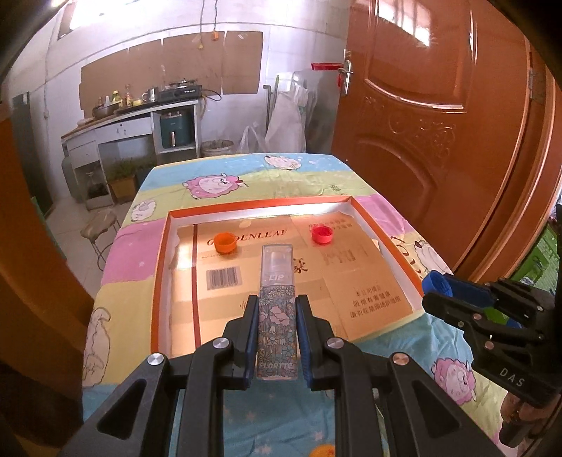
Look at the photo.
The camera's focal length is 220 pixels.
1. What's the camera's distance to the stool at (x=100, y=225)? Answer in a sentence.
Measured from the camera, the stool at (x=100, y=225) is 85.1 cm away.
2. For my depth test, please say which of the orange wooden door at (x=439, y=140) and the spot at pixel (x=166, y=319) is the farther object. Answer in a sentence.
Between the orange wooden door at (x=439, y=140) and the spot at pixel (x=166, y=319), the more distant from the lens is the orange wooden door at (x=439, y=140).
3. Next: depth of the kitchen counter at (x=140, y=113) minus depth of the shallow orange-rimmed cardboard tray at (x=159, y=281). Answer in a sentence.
Subtracting the depth of the shallow orange-rimmed cardboard tray at (x=159, y=281) from that of the kitchen counter at (x=140, y=113) gives 83.5 cm.
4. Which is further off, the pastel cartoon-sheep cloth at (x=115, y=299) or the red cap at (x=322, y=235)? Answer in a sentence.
Of the pastel cartoon-sheep cloth at (x=115, y=299) and the red cap at (x=322, y=235), the one sitting further away is the red cap.
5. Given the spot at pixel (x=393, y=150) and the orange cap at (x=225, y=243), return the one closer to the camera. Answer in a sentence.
The nearer to the camera, of the spot at pixel (x=393, y=150) and the orange cap at (x=225, y=243), is the orange cap at (x=225, y=243).
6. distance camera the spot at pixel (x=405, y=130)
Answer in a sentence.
The camera depth at the spot at pixel (x=405, y=130) is 56.0 cm.
